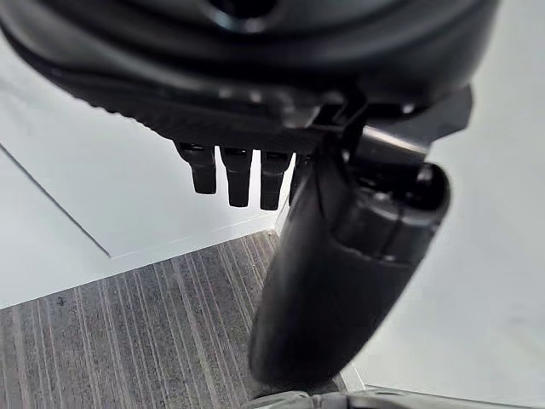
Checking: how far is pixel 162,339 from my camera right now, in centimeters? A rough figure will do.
63 centimeters.
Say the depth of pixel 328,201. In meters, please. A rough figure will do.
0.05 meters.
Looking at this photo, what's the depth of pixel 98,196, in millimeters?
423 millimeters.
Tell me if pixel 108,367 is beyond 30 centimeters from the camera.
Yes.
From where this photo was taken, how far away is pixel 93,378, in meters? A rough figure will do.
0.57 meters.
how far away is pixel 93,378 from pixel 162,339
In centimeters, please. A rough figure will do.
15 centimeters.
